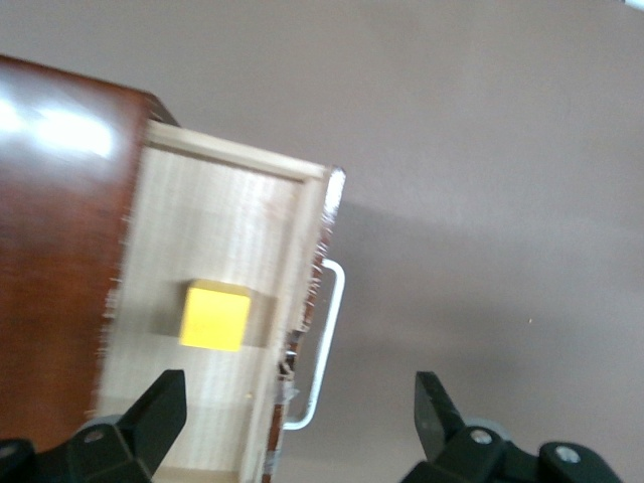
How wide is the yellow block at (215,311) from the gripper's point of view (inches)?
2.0 inches
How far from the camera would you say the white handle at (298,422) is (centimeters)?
52.0 centimeters
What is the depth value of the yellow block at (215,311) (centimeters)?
32.5 centimeters
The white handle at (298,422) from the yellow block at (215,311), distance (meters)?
0.272 meters
